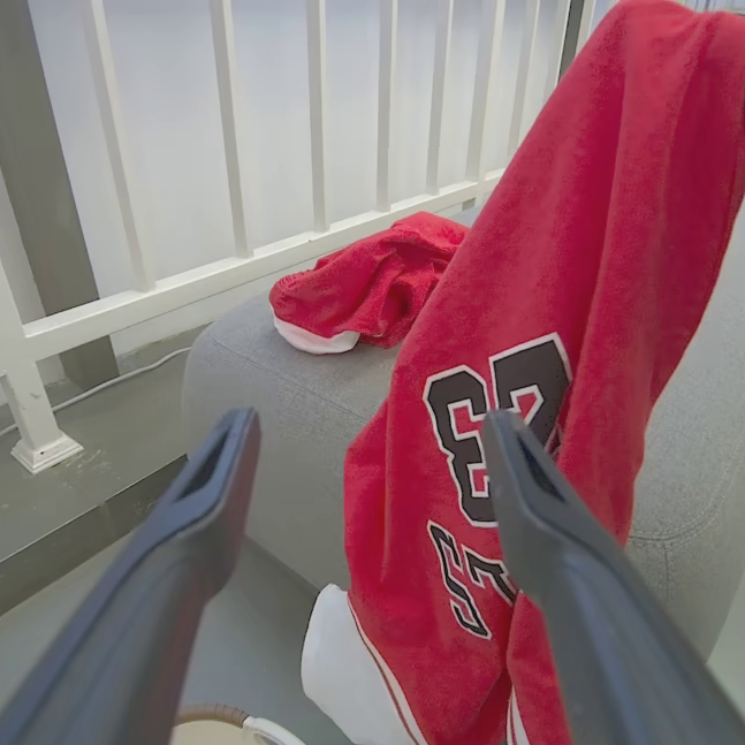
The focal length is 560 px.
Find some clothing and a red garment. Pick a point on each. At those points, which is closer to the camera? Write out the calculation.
Clothing: at (559, 320), depth ≈ 22.5 cm
Red garment: at (354, 301), depth ≈ 48.9 cm
Compare the depths: 22.5 < 48.9
Answer: clothing
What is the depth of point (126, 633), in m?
0.064
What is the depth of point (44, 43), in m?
0.791
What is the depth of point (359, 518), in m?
0.348
